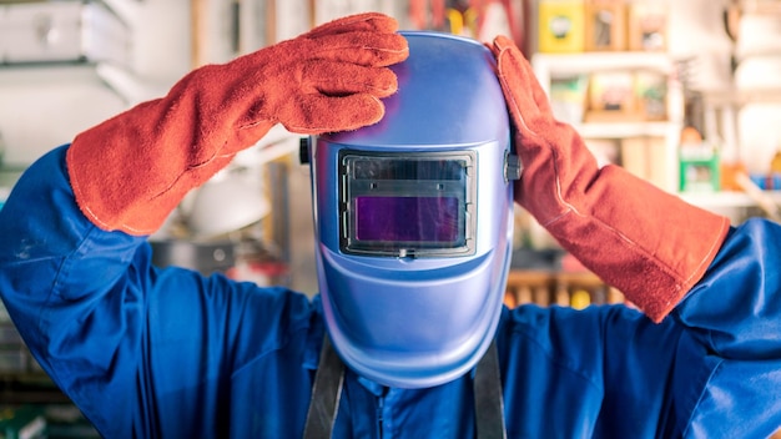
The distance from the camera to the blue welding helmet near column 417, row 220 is 0.9 m.
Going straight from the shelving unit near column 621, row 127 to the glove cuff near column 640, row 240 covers 1.4 m.
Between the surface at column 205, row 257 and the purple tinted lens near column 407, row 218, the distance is 1.1 m.
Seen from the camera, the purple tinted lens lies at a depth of 0.9 m.
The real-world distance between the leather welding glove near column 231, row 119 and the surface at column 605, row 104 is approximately 1.6 m.
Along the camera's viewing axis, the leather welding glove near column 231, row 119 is 0.8 m out.
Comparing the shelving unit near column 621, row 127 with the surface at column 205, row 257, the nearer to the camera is the surface at column 205, row 257.
